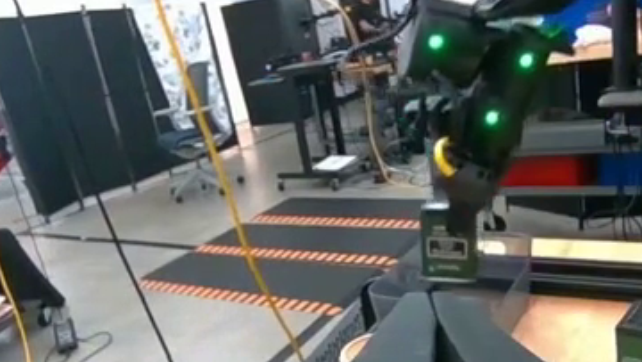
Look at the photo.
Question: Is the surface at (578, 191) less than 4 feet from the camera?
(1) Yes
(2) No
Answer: (2) No

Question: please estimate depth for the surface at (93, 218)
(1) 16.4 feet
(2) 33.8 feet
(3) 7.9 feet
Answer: (1) 16.4 feet

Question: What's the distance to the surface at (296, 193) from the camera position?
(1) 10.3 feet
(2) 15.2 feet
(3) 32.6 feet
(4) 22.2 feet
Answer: (2) 15.2 feet

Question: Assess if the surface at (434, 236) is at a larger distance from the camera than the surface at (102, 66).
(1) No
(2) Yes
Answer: (1) No

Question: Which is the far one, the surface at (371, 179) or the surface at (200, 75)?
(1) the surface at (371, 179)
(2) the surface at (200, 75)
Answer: (2) the surface at (200, 75)

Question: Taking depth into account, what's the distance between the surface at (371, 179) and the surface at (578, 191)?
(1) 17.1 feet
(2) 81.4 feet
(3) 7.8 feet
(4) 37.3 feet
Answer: (3) 7.8 feet

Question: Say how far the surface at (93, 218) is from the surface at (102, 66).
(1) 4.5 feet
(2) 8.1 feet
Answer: (1) 4.5 feet

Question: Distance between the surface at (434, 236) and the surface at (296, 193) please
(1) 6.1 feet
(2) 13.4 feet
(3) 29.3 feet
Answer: (2) 13.4 feet

